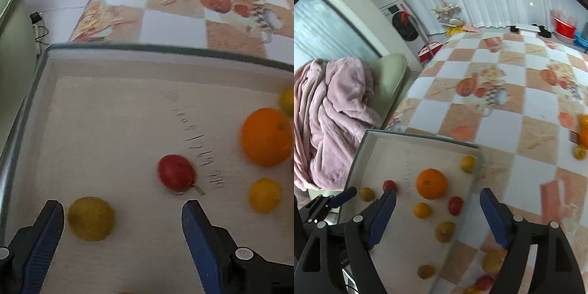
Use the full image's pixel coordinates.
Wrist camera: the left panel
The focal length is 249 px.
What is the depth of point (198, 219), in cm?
9.3
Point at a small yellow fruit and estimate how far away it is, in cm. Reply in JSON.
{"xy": [292, 102], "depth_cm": 15.9}
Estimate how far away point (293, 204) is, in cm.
14.0
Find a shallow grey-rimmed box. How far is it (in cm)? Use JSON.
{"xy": [160, 51], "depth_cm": 16.1}
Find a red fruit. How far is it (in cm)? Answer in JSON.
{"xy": [175, 173], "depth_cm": 13.6}
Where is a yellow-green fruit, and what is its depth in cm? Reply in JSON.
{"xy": [90, 218], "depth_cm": 12.4}
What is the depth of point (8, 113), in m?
0.66
